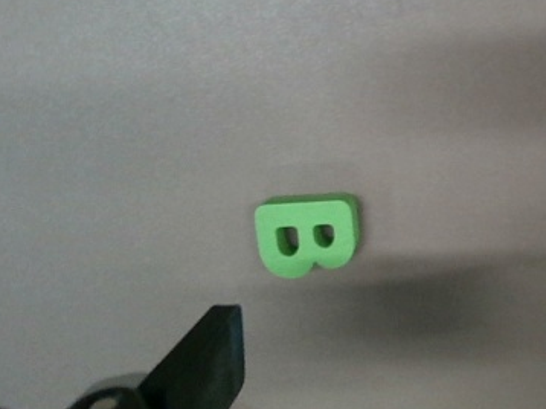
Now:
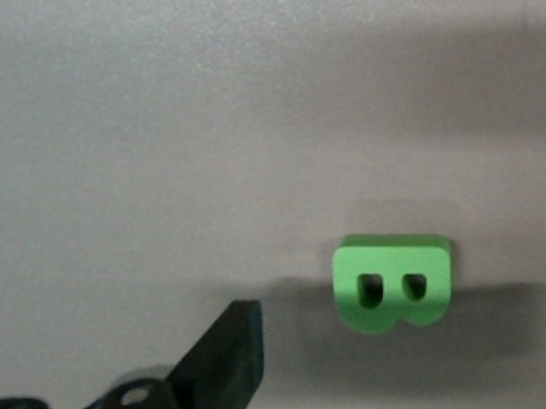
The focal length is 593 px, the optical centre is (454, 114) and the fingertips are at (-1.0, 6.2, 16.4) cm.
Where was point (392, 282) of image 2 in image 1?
[305, 233]
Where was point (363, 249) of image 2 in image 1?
[278, 206]
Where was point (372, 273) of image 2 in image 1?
[288, 226]
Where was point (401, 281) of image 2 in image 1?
[313, 231]
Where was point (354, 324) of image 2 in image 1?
[277, 270]
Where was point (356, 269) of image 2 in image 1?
[274, 223]
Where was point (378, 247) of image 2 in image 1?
[291, 204]
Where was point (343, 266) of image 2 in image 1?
[263, 221]
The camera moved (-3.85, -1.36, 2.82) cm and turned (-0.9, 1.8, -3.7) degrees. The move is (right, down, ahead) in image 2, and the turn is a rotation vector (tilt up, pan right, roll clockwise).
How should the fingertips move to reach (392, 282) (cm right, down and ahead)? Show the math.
Match in image 1: (305, 233)
Lens distortion: small
With the camera's turn undone = (305, 233) rotated by (0.9, -1.8, 3.7) degrees = (278, 214)
Parallax in x = 278 − 392 = -114 px
Pixels from centre = 278 − 454 = -176 px
Depth = (focal length × move right − pixels from centre × move ahead) ÷ parallax = (593 × (-3.85) − (-176) × 2.82) ÷ (-114) = (-2283.05 − (-496.32)) ÷ (-114) = -1786.73 ÷ (-114) = 15.7 cm
Right of the camera = (x − centre x) × depth ÷ focal length = (392 − 454) × 15.7 ÷ 593 = -1.6 cm
Down from the camera = (y − centre y) × depth ÷ focal length = (282 − 114) × 15.7 ÷ 593 = 4.4 cm
From the fingertips = (right, down, depth) − fingertips = (-1.6, 4.4, 15.7) − (-1.0, 6.2, 16.4) = (-0.6, -1.8, -0.7) cm
Between the fingers? no
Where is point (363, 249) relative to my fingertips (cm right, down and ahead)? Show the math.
Match in image 1: (278, 206)
Lens distortion: small
With the camera's turn undone = (278, 206) rotated by (0.9, -1.8, 3.7) degrees = (253, 185)
Parallax in x = 253 − 363 = -110 px
Pixels from centre = 253 − 454 = -201 px
Depth = (focal length × move right − pixels from centre × move ahead) ÷ parallax = (593 × (-3.85) − (-201) × 2.82) ÷ (-110) = (-2283.05 − (-566.82)) ÷ (-110) = -1716.23 ÷ (-110) = 15.6 cm
Right of the camera = (x − centre x) × depth ÷ focal length = (363 − 454) × 15.6 ÷ 593 = -2.4 cm
Down from the camera = (y − centre y) × depth ÷ focal length = (249 − 114) × 15.6 ÷ 593 = 3.6 cm
From the fingertips = (right, down, depth) − fingertips = (-2.4, 3.6, 15.6) − (-1.0, 6.2, 16.4) = (-1.4, -2.6, -0.8) cm
Between the fingers? no
